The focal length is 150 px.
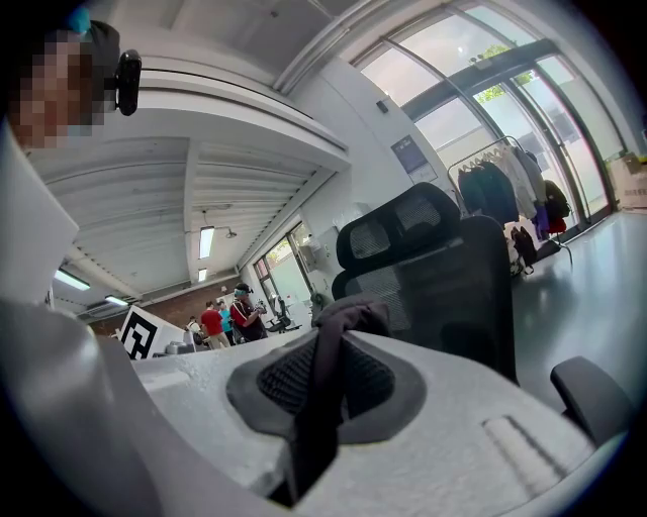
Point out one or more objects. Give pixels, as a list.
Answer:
- black strap (339,315)

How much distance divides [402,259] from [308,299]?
3.528 m

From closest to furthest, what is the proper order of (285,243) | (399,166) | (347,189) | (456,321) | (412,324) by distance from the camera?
1. (456,321)
2. (412,324)
3. (399,166)
4. (347,189)
5. (285,243)

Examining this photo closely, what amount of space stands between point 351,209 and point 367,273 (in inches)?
60.52

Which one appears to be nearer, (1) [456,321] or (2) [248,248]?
(1) [456,321]

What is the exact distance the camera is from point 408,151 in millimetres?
1578

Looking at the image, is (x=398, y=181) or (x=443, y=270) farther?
(x=398, y=181)

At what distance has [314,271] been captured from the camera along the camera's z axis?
243.1cm

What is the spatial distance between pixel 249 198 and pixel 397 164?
2303mm

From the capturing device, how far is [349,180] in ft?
7.178

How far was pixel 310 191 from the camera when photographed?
2582 mm

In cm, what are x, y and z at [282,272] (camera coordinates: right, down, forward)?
(-124.5, 50.9, 422.3)

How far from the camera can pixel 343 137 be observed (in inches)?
81.87

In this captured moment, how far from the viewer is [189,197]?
1.338m

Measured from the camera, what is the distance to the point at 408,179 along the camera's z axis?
166.5 centimetres

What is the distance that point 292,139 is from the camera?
1330 mm

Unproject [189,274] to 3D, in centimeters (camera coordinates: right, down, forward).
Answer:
(-378.1, 55.3, 338.4)

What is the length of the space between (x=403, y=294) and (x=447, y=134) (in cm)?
245.2
